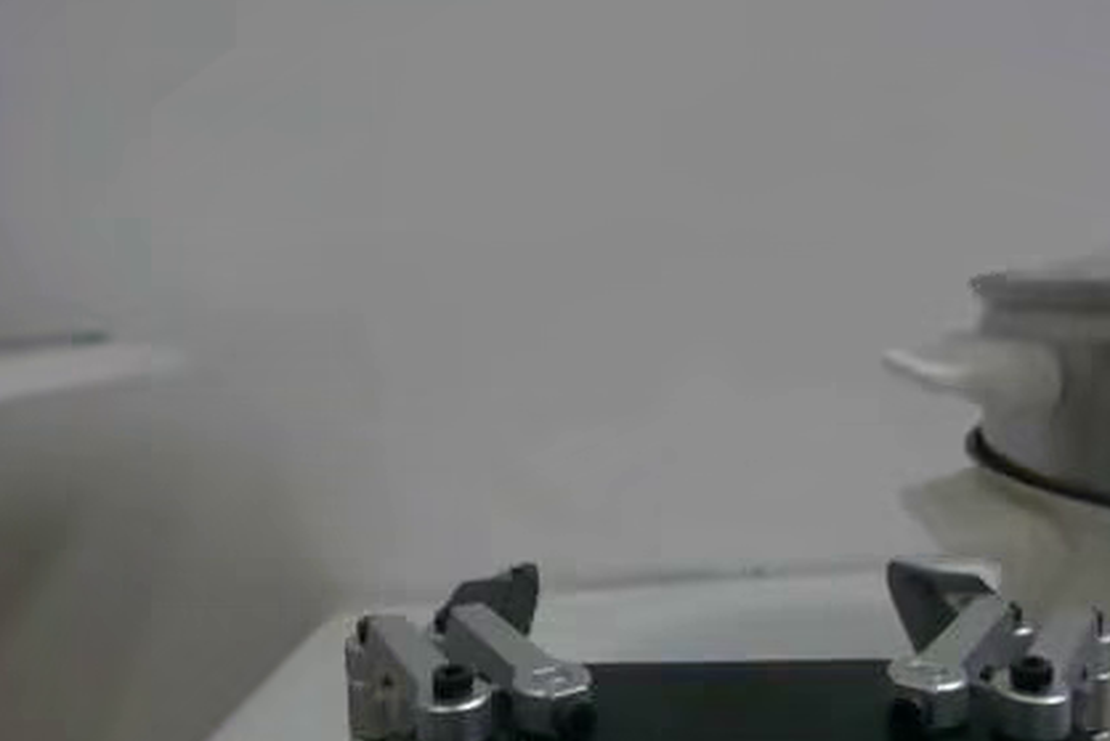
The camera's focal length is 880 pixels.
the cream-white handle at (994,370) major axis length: 6.4 cm
